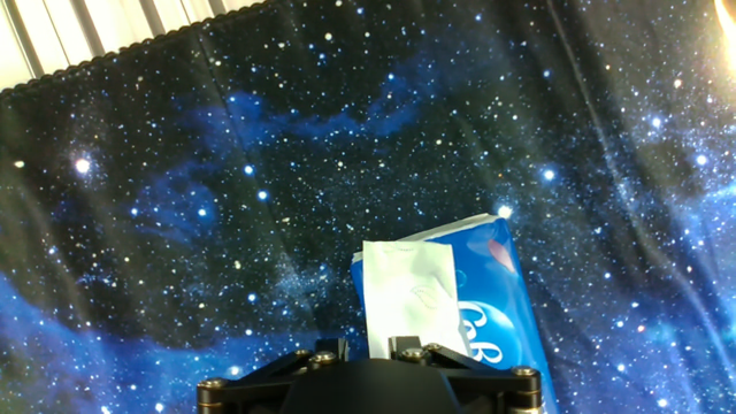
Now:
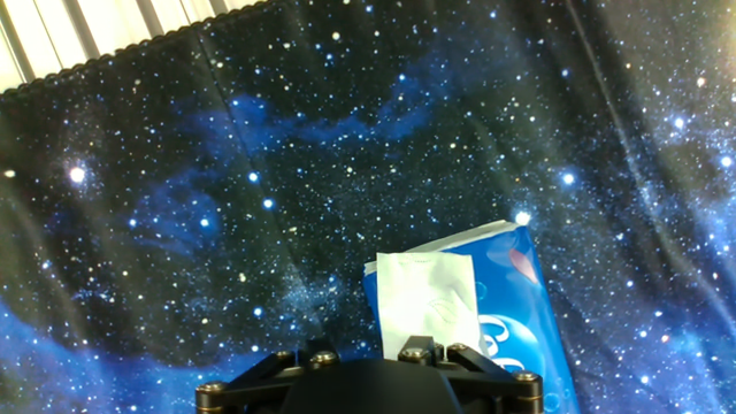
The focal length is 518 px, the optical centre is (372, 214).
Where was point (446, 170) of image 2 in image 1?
[432, 165]
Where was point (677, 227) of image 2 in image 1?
[653, 222]
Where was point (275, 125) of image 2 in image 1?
[270, 121]
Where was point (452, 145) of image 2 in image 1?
[438, 141]
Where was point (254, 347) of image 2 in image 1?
[248, 331]
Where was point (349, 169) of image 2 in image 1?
[339, 163]
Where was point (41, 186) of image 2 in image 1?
[49, 176]
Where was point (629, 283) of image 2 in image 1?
[607, 275]
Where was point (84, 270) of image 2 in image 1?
[88, 256]
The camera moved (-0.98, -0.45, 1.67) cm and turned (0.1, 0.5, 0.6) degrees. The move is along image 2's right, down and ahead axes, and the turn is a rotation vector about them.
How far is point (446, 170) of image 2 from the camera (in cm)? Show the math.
Match in image 1: (432, 165)
Lens distortion: small
Without the rotation = (432, 165) rotated by (-0.1, -0.5, -0.6) degrees = (427, 165)
Parallax in x = 427 - 446 = -19 px
Pixels from centre = 427 - 372 = 55 px
Depth = (focal length × move right - pixels from centre × move ahead) / parallax = (518 × (-0.98) - 55 × 1.67) / (-19) = (-507.64 - 91.85) / (-19) = -599.49 / (-19) = 31.6 cm
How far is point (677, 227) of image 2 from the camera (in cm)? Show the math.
Match in image 1: (653, 222)
Lens distortion: small
Without the rotation = (653, 222) rotated by (-0.1, -0.5, -0.6) degrees = (647, 220)
Parallax in x = 647 - 677 = -30 px
Pixels from centre = 647 - 372 = 275 px
Depth = (focal length × move right - pixels from centre × move ahead) / parallax = (518 × (-0.98) - 275 × 1.67) / (-30) = (-507.64 - 459.25) / (-30) = -966.89 / (-30) = 32.2 cm
